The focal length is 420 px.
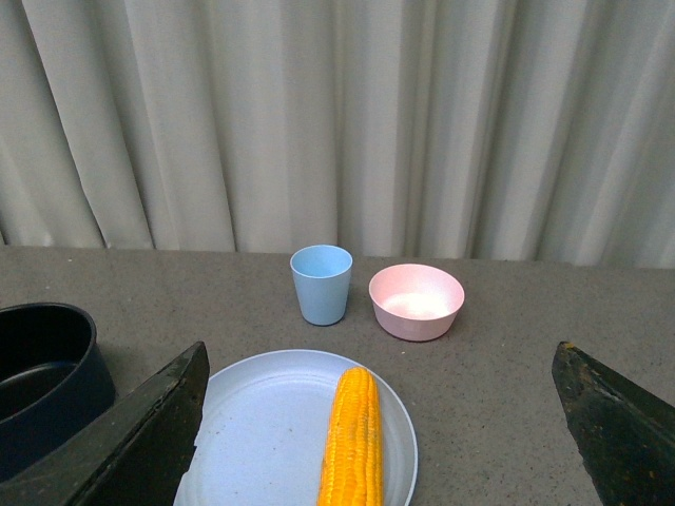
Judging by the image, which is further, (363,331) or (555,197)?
(555,197)

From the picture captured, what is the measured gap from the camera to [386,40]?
0.543 meters

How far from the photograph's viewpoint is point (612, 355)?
494mm

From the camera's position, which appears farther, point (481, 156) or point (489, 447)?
point (481, 156)

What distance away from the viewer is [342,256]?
55.3 cm

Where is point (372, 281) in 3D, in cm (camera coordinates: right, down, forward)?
(4.6, 3.1, 55.5)

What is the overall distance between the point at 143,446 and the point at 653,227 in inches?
31.31

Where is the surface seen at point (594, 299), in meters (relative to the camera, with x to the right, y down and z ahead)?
(0.365, 0.060, 0.593)

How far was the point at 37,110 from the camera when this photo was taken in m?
0.604

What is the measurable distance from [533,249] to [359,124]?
355 mm

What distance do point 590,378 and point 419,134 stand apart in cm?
59.7

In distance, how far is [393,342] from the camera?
521 mm

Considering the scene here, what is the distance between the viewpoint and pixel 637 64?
537 millimetres

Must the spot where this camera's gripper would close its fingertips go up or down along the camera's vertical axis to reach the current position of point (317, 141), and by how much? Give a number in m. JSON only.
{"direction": "up", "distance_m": 0.193}

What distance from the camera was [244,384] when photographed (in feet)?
1.457

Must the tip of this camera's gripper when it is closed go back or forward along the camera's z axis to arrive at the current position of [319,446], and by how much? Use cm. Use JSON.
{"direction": "forward", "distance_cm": 28.9}

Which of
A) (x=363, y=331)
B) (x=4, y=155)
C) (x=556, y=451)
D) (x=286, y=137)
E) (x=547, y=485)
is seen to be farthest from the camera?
(x=4, y=155)

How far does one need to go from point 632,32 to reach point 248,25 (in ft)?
1.623

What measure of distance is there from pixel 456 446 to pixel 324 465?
137 mm

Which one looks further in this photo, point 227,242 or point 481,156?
point 227,242

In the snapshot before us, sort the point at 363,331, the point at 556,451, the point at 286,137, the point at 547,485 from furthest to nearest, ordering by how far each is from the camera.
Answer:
the point at 286,137, the point at 363,331, the point at 556,451, the point at 547,485

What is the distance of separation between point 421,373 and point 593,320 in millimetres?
259

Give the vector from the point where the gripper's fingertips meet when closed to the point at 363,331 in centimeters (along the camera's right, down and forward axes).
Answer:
(2.4, 7.1, 43.8)

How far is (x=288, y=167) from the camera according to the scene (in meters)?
0.630

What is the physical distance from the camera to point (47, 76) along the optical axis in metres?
0.565

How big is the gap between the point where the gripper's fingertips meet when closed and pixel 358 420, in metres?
0.282

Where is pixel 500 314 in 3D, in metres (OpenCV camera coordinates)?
(0.219, 0.076, 0.566)
